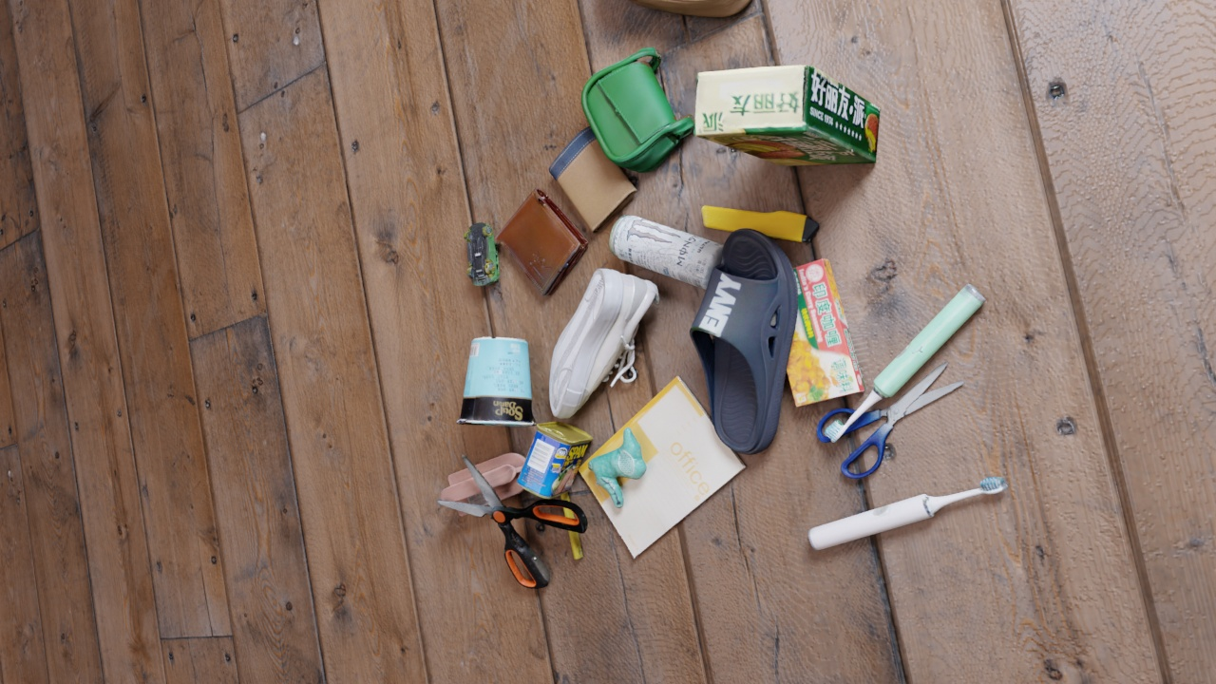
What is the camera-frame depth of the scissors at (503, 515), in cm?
119.9
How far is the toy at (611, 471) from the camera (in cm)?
113.6
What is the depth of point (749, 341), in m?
0.961
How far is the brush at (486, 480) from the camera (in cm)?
124.0
